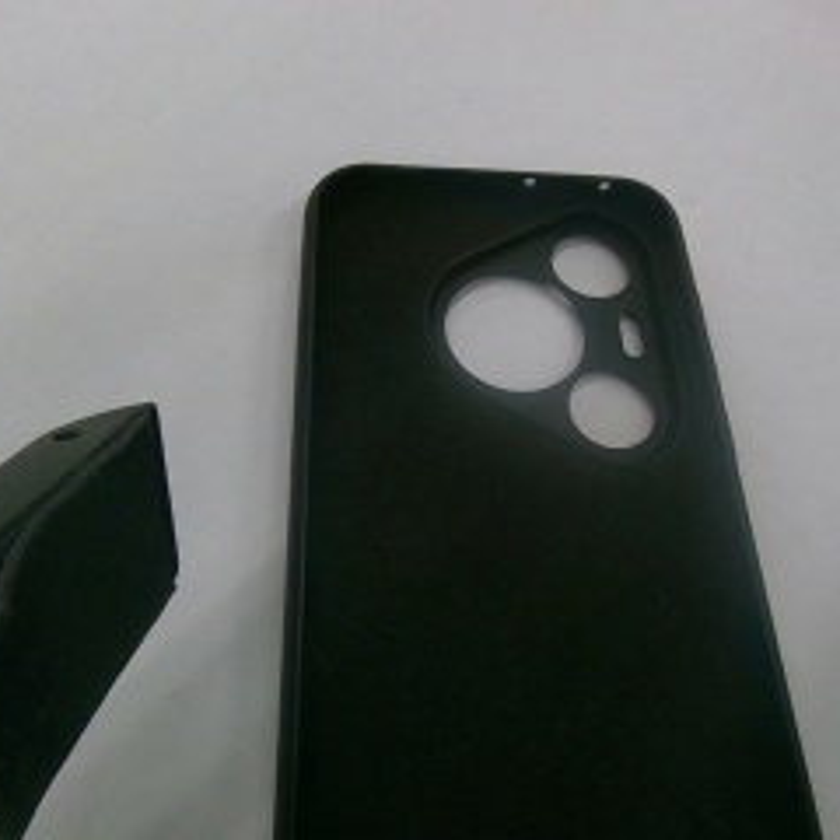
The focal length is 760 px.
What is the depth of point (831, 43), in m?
0.224
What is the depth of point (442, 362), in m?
0.149
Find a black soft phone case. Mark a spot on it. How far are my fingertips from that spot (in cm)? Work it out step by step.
Where the fingertips would meet: at (530, 470), depth ≈ 11.4 cm
Black soft phone case: at (533, 684), depth ≈ 12.2 cm
Forward = object depth − fingertip depth = 12.2 − 11.4 = 0.8 cm
Right of the fingertips ≈ 0.1 cm
Down from the fingertips ≈ 3.5 cm
Distance = √(forward² + right² + down²) = √(0.8² + 0.1² + 3.5²) = 3.6 cm
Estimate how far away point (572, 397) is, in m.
0.152
